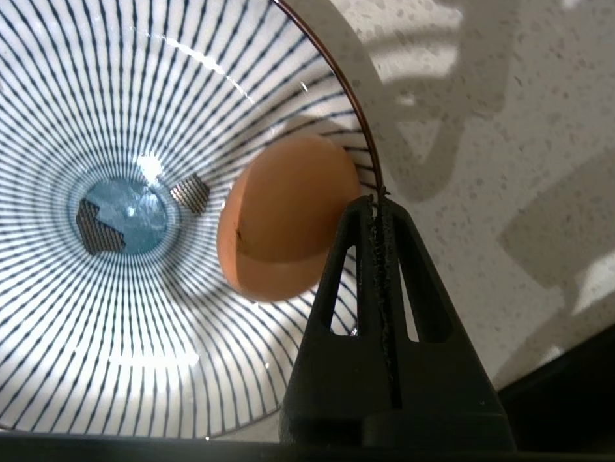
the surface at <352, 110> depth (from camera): 129 millimeters
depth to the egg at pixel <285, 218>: 127 millimeters
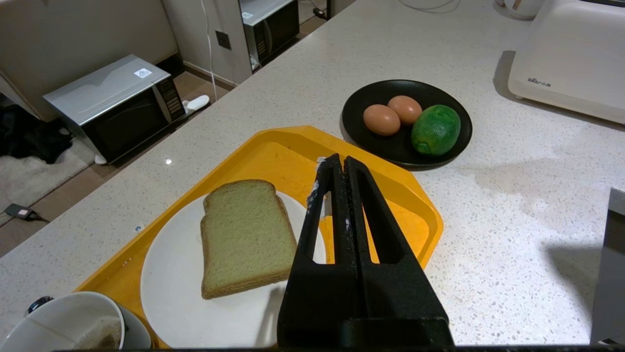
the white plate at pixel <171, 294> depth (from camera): 325 millimeters
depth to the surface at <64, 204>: 1381 millimeters
